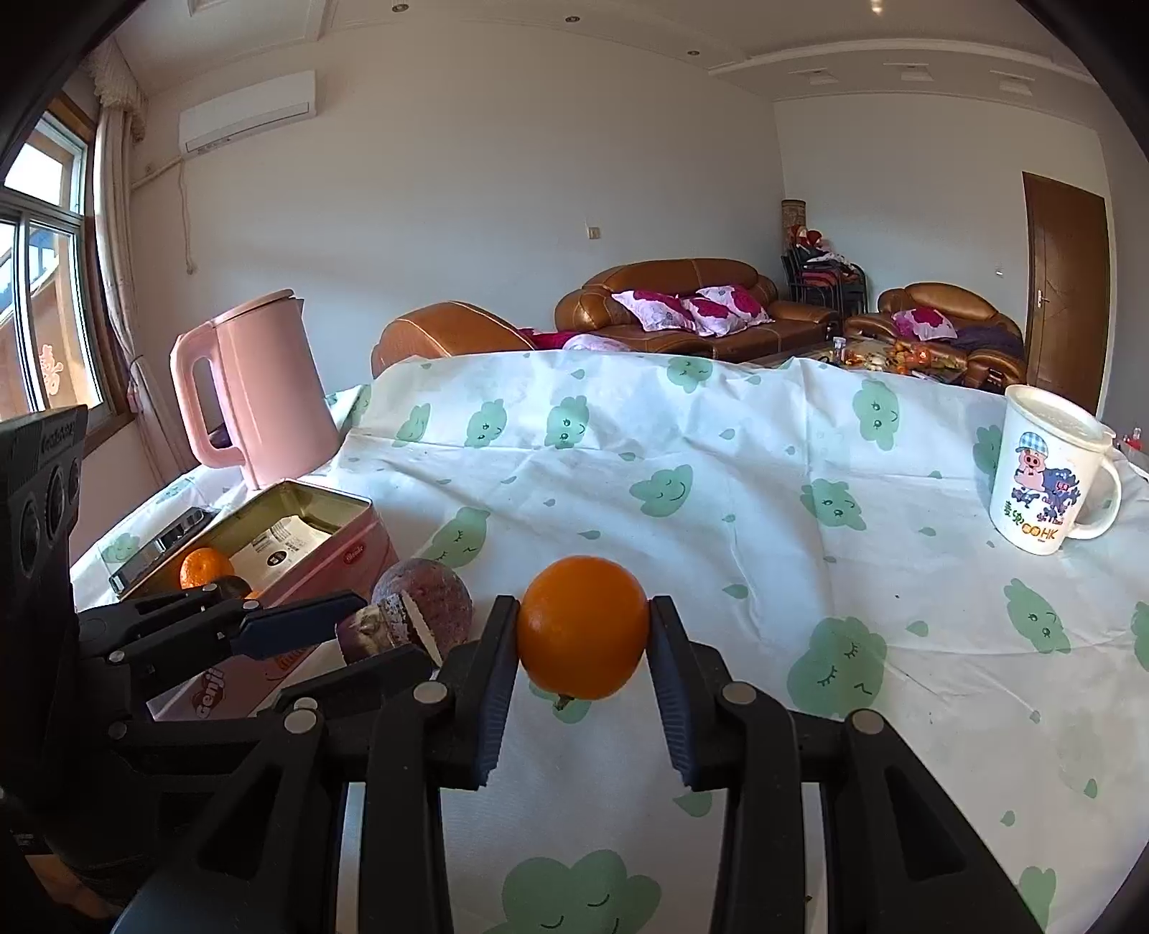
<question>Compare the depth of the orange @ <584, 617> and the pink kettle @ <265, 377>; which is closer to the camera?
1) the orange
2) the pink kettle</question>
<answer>1)</answer>
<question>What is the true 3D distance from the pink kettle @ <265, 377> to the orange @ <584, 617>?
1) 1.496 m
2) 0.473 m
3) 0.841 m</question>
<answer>2)</answer>
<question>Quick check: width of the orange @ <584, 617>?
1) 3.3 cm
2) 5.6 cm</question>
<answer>1)</answer>
